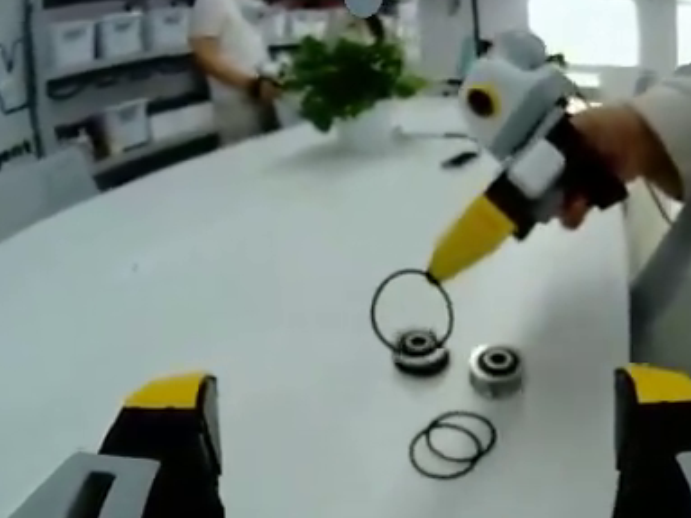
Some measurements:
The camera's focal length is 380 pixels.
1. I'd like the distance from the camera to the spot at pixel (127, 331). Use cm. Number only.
37.1
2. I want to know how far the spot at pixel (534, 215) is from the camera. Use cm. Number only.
20.2
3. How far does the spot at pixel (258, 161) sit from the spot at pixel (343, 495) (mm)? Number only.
911
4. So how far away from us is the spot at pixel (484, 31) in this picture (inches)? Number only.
169.4
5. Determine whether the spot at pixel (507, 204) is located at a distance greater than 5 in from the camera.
Yes.
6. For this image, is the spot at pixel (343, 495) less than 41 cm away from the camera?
Yes.
